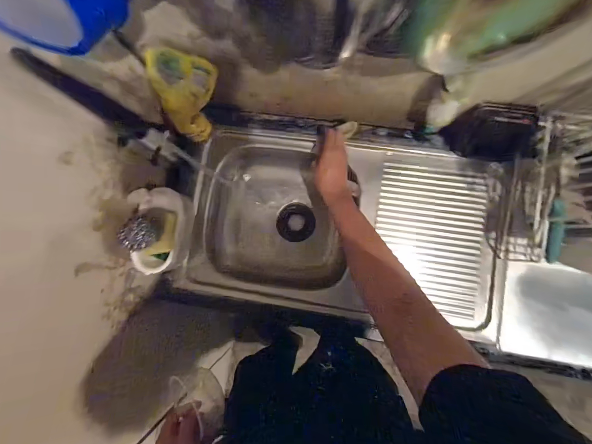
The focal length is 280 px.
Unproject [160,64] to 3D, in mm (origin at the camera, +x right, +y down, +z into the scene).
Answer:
(-277, -321, 579)

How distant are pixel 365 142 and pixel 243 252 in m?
0.429

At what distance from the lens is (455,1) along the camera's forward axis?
0.242 meters

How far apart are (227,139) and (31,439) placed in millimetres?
739

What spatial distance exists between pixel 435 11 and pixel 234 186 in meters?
0.602

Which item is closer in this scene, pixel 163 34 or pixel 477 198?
pixel 163 34

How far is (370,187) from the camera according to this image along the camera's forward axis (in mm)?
658

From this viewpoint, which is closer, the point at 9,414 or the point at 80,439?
the point at 9,414

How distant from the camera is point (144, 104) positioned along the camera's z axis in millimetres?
633

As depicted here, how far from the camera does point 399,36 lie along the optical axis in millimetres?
286

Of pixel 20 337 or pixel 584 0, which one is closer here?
pixel 584 0

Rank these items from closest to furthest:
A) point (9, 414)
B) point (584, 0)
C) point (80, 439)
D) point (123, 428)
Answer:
point (584, 0)
point (9, 414)
point (80, 439)
point (123, 428)

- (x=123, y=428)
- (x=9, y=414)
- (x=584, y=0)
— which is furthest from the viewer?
(x=123, y=428)

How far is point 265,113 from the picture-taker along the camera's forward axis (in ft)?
2.378

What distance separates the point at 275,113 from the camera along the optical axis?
72.3 cm

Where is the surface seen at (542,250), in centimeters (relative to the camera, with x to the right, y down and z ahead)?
(44.5, 5.1, 51.1)

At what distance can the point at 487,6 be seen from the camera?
0.252 m

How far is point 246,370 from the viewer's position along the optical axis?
23.33 inches

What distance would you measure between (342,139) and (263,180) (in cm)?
25.3

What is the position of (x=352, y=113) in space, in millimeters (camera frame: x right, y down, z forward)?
(135, -256, 672)

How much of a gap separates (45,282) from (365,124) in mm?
747

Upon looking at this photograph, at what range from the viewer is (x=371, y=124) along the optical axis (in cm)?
68.0

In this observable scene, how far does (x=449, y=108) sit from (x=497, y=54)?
22.2cm
